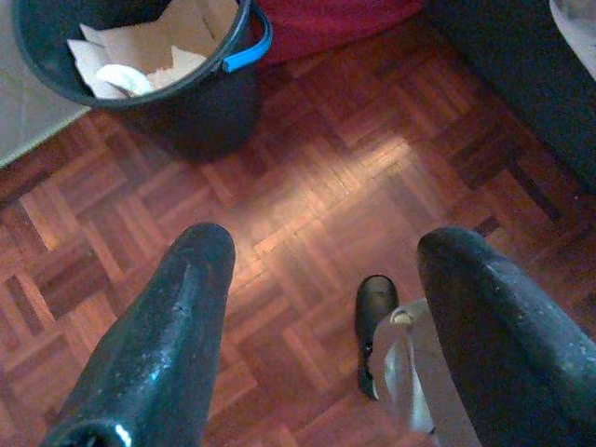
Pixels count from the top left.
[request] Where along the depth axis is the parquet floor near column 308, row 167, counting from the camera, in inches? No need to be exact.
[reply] 27in.
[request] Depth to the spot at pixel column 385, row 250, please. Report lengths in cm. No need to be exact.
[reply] 64cm.
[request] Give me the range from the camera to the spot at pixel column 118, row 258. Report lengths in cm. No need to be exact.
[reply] 69cm.
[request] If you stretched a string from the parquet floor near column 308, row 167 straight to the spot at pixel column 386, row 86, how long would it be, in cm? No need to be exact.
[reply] 22cm.
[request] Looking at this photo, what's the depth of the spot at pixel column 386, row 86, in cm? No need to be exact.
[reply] 70cm.
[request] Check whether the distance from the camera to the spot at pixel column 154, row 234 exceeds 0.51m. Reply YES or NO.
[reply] YES.
